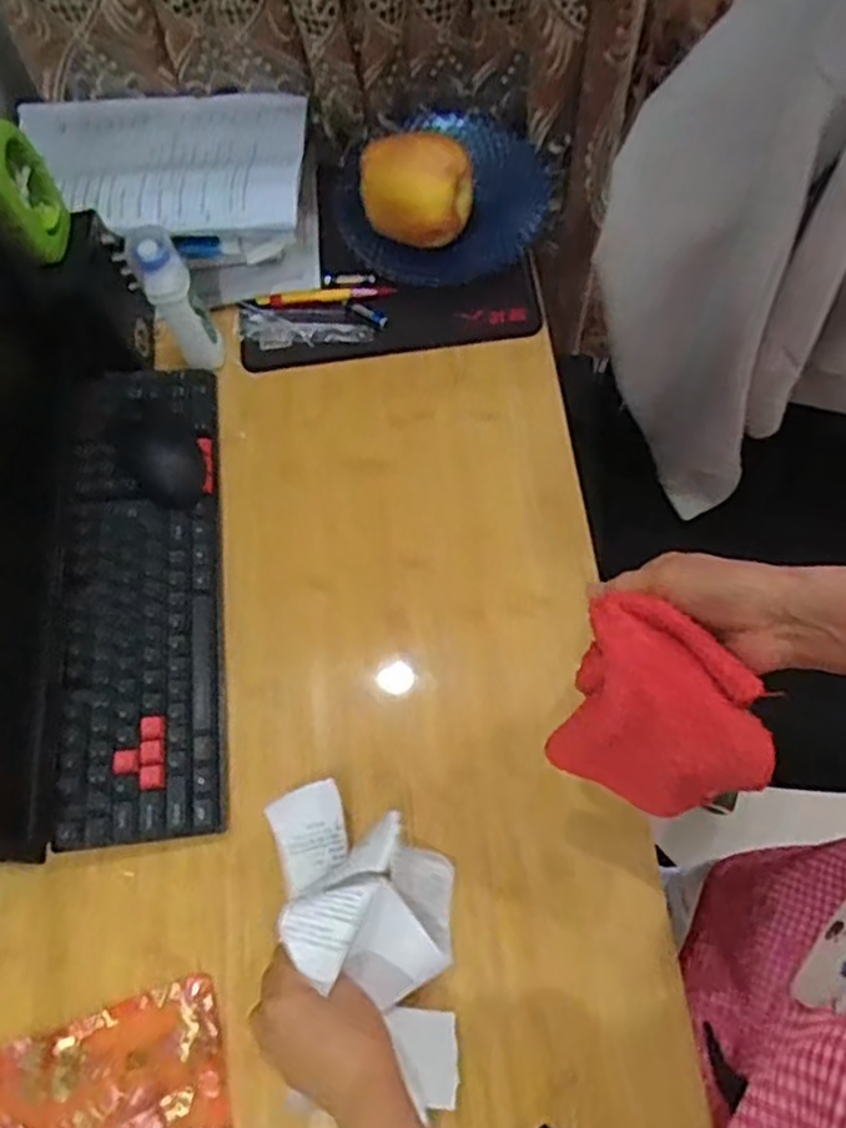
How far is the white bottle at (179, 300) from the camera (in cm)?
71.7
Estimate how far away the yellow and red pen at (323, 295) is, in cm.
79.6
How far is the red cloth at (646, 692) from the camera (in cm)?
46.3
